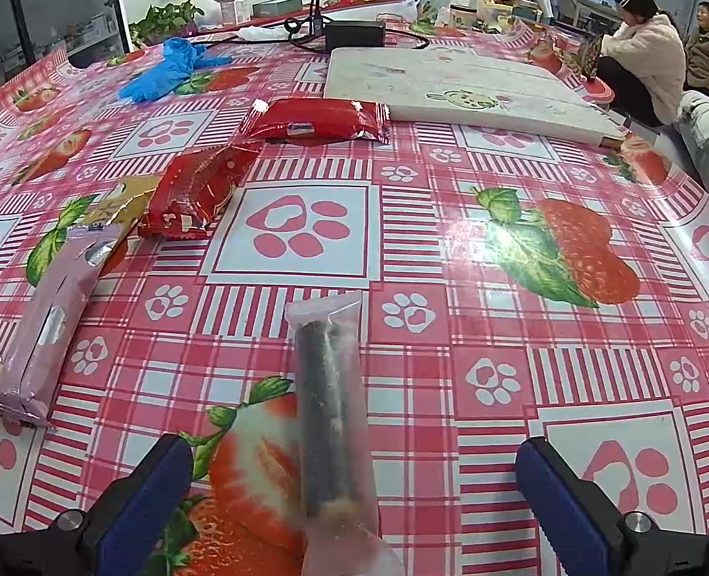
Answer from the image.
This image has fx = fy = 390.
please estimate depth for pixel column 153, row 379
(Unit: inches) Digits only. 4.8
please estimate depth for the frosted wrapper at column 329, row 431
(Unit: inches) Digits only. 3.9
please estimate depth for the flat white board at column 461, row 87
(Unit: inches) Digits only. 11.0
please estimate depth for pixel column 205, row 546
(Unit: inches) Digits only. 3.4
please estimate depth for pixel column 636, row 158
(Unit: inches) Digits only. 9.4
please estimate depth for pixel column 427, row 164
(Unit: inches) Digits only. 8.3
